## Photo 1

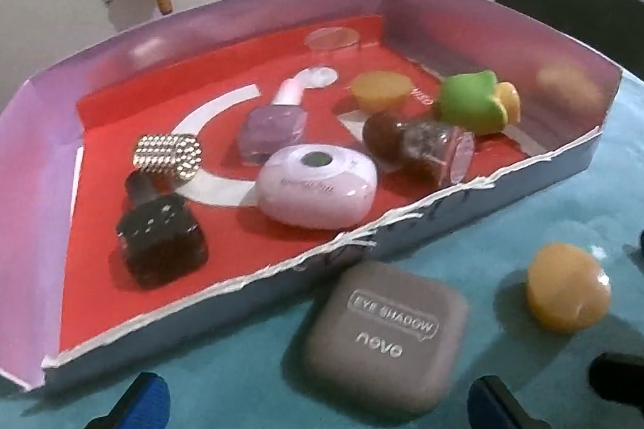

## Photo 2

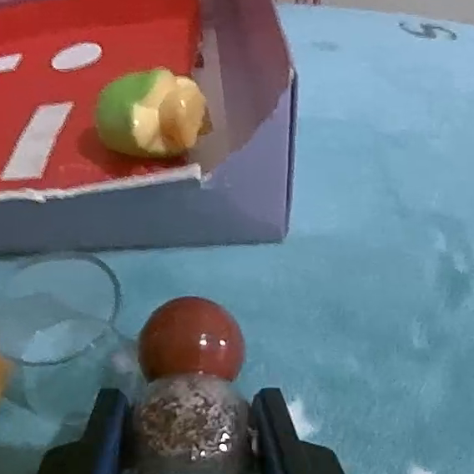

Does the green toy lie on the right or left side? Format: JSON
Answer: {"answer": "left"}
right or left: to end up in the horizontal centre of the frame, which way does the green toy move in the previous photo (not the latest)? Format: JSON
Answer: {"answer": "left"}
